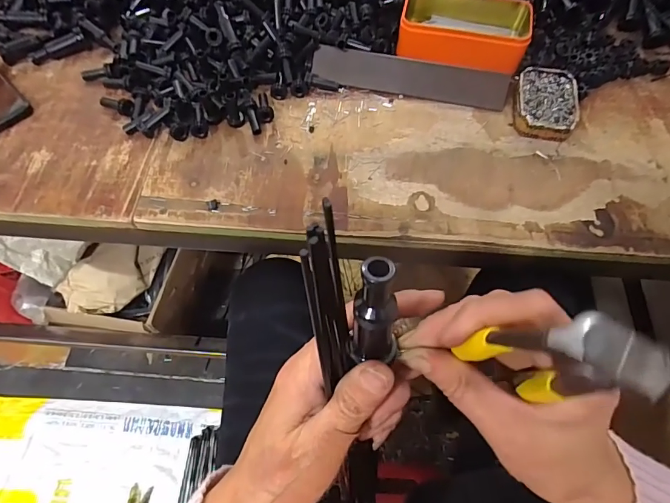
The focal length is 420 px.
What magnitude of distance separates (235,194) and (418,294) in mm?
257

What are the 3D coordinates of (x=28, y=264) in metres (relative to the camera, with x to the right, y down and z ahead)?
(-0.499, 0.021, 0.690)

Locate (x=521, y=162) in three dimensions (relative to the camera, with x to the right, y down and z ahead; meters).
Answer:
(0.193, -0.092, 0.438)

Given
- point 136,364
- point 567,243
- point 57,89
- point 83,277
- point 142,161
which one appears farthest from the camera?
point 136,364

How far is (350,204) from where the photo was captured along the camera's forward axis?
0.414 meters

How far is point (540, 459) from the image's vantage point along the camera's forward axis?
204 mm

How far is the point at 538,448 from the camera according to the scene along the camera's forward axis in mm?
201

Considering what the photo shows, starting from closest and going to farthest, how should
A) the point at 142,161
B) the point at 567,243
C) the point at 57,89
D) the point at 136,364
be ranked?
the point at 567,243 → the point at 142,161 → the point at 57,89 → the point at 136,364

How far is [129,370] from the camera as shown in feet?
3.428

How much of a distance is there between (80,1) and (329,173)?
15.02 inches

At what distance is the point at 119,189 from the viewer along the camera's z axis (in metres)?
0.419

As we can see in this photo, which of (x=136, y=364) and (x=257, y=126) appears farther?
(x=136, y=364)

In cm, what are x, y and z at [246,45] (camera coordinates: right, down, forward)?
(-9.8, -22.8, 47.0)

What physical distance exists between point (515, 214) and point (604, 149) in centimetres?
13.3

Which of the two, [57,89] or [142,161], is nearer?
[142,161]

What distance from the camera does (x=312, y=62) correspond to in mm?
477

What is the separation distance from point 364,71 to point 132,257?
2.085ft

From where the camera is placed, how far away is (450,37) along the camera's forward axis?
48.5 cm

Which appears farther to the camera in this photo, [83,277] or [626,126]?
[83,277]

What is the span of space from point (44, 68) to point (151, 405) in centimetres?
77.8

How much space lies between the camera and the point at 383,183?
1.399ft

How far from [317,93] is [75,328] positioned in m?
0.771

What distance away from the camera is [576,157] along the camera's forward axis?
0.440 metres
